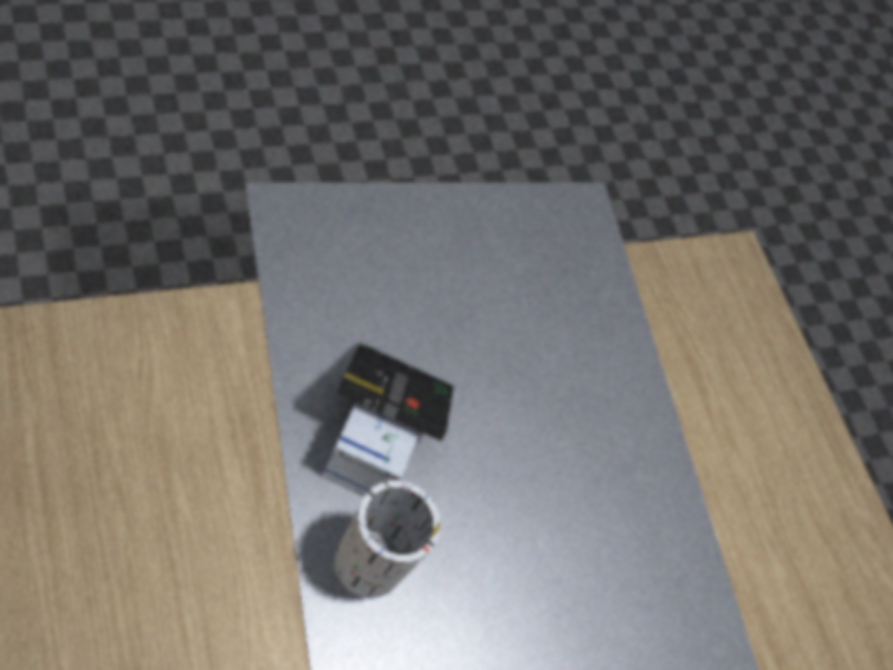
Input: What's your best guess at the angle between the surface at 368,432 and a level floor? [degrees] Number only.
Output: 0
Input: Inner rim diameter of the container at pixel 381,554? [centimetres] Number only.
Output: 5.2
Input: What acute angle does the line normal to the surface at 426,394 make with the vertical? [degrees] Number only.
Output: 41
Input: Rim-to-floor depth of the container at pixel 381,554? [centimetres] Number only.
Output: 9.0
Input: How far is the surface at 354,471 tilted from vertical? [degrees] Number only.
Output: 0
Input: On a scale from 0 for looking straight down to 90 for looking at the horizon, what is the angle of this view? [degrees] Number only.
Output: 33
